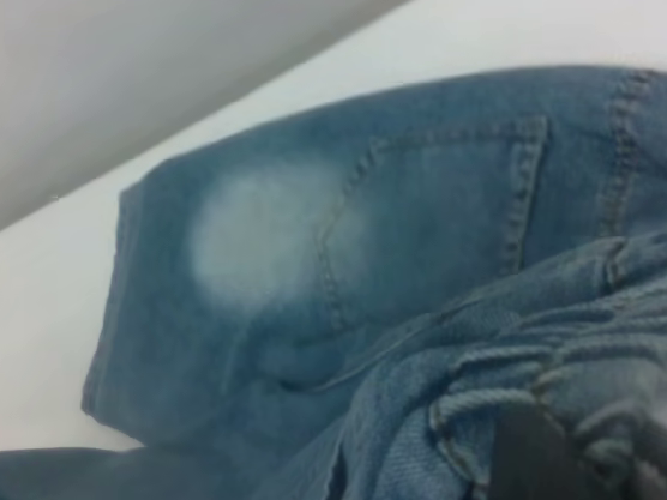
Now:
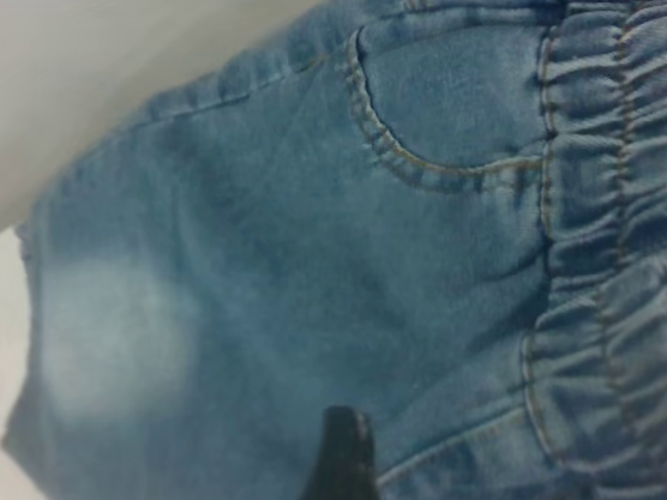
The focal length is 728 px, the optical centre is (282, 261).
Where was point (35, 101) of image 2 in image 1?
[122, 72]
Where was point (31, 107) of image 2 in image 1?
[117, 78]
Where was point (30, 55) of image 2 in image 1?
[134, 25]
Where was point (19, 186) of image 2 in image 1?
[77, 161]
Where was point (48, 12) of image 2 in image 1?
out of view
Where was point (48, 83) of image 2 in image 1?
[140, 55]
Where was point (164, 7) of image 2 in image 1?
out of view
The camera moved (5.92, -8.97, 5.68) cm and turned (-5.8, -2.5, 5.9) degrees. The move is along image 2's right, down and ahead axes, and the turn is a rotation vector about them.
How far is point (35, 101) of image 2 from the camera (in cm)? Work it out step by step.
Same point in image 1: (122, 72)
Lens distortion: small
With the camera's turn undone = (122, 72) rotated by (5.8, 2.5, -5.9) degrees = (128, 10)
Shift in x = 128 - 35 = 93 px
Pixels from centre = 128 - 282 = -154 px
Depth = (focal length * move right - pixels from centre * move ahead) / shift = (728 * 5.92 - (-154) * 5.68) / 93 = (4309.76 - (-874.72)) / 93 = 5184.48 / 93 = 55.7 cm
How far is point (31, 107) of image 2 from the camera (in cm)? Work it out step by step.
Same point in image 1: (117, 78)
Lens distortion: small
With the camera's turn undone = (117, 78) rotated by (5.8, 2.5, -5.9) degrees = (124, 17)
Shift in x = 124 - 31 = 93 px
Pixels from centre = 124 - 282 = -158 px
Depth = (focal length * move right - pixels from centre * move ahead) / shift = (728 * 5.92 - (-158) * 5.68) / 93 = (4309.76 - (-897.44)) / 93 = 5207.2 / 93 = 56.0 cm
